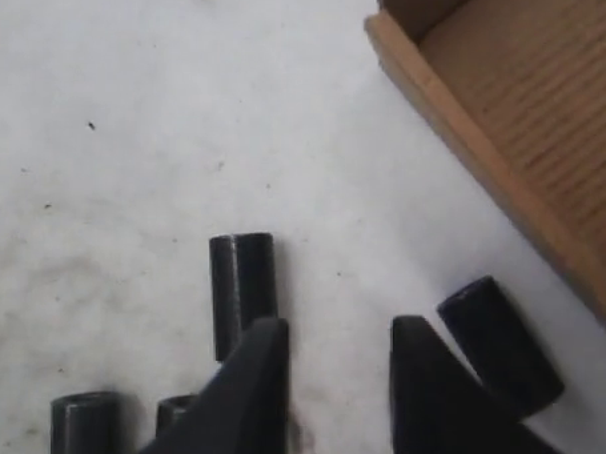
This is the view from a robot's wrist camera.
pixel (x=446, y=254) distance from viewpoint: 18.6cm
pixel (x=384, y=192) camera depth: 19.0cm
pixel (x=365, y=293) depth (from camera): 18.8cm
Distance (pixel (x=317, y=67), pixel (x=208, y=374)): 9.6cm
camera depth of pixel (x=496, y=79): 18.5cm
pixel (x=510, y=249) z-depth: 18.3cm
pixel (x=317, y=67) observed depth: 19.5cm
